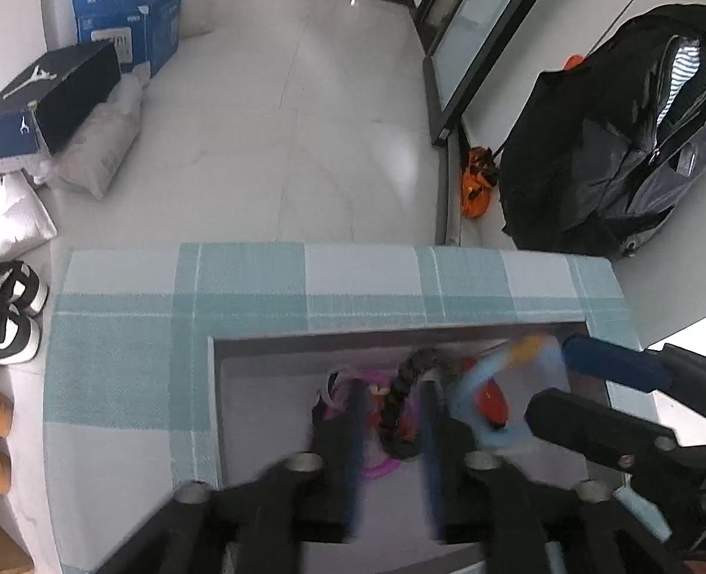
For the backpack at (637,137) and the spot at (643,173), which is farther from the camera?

That would be the spot at (643,173).

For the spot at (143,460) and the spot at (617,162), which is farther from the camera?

That would be the spot at (617,162).

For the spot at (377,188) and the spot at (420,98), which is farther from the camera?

That would be the spot at (420,98).

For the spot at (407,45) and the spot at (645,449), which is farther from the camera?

That would be the spot at (407,45).

